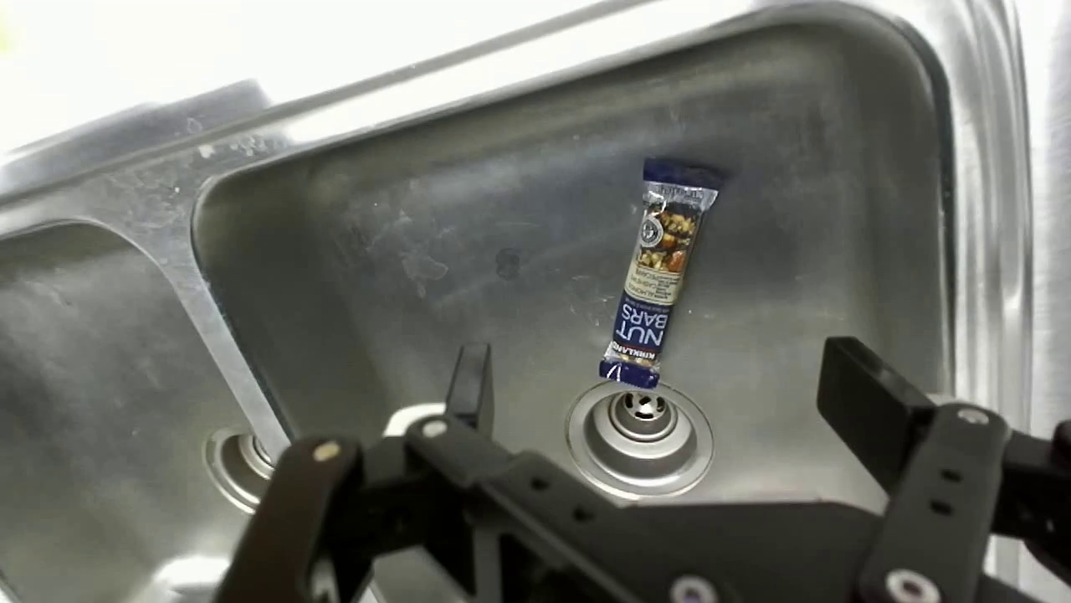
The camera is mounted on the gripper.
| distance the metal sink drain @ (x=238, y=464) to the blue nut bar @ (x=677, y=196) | 0.52 m. |
